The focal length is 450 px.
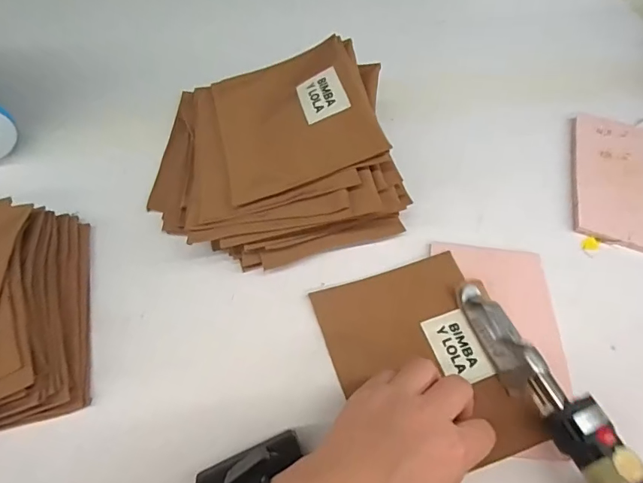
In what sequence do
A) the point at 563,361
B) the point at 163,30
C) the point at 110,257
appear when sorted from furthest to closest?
1. the point at 163,30
2. the point at 110,257
3. the point at 563,361

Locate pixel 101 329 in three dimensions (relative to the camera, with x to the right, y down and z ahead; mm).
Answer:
(-181, 73, 372)

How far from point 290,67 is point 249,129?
0.087m

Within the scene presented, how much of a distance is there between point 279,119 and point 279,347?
205 millimetres

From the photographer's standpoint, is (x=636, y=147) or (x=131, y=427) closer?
(x=131, y=427)

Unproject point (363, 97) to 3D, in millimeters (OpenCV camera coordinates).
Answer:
(37, -128, 401)

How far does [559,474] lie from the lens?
12.99 inches

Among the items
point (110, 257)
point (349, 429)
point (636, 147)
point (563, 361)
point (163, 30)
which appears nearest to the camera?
point (349, 429)

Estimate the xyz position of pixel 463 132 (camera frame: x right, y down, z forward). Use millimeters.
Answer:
(164, -125, 521)

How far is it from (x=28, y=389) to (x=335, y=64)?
365 mm

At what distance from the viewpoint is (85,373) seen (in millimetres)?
347

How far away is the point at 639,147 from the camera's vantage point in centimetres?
51.2

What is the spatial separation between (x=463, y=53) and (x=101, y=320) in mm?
561

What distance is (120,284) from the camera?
40.0 cm

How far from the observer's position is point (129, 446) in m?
0.328

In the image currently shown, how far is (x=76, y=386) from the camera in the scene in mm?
335

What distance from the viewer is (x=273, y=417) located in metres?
0.351

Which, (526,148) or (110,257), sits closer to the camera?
(110,257)

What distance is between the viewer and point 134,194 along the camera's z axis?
1.504ft

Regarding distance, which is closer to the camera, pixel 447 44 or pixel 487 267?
pixel 487 267

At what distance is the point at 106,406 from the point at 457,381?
0.257m

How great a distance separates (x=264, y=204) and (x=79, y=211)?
0.631 feet

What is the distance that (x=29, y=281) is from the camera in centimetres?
35.0
